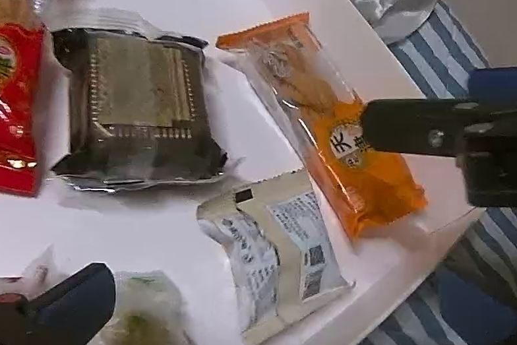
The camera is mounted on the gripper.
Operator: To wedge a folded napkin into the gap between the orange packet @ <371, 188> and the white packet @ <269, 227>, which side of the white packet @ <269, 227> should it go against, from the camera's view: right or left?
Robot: Right.
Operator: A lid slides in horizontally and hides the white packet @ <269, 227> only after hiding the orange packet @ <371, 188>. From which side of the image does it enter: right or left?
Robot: Right.
